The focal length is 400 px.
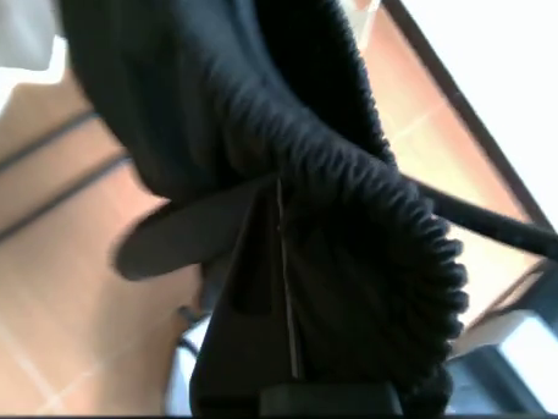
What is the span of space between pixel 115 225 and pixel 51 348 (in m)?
0.37

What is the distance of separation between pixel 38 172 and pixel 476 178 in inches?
59.02

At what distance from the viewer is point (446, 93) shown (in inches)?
61.35

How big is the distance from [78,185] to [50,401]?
0.58 meters

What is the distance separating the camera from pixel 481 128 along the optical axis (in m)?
1.52

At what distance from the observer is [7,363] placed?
101.6 cm

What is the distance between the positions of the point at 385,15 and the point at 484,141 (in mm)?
613

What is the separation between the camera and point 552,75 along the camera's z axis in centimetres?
124.5

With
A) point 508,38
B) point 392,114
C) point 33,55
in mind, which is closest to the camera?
point 33,55

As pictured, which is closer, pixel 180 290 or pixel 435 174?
pixel 180 290

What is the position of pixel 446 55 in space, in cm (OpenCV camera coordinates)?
(61.2, -56.4, 148.2)

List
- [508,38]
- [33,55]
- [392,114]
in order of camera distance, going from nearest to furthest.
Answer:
[33,55], [508,38], [392,114]

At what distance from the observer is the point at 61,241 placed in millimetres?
1098

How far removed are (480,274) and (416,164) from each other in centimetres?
47.1

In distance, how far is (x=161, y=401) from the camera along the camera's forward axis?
3.656 feet

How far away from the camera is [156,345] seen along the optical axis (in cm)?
113.4

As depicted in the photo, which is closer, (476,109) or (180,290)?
(180,290)

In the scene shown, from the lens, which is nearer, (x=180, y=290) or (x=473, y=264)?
(x=180, y=290)

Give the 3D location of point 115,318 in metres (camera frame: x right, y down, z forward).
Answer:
(-0.459, 0.306, 1.112)

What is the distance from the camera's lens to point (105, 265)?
1.12 meters

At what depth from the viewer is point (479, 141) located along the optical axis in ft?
5.13

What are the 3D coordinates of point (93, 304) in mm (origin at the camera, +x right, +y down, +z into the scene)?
(-516, 265, 1099)

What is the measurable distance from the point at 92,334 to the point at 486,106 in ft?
4.96
